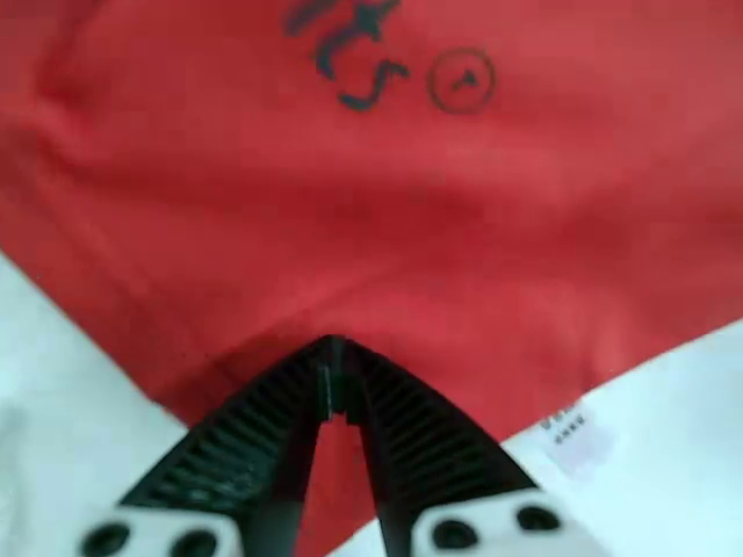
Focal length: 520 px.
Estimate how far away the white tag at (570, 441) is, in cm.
15.0
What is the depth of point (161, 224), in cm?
12.3
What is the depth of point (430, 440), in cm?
9.4
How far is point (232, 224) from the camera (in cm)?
12.5
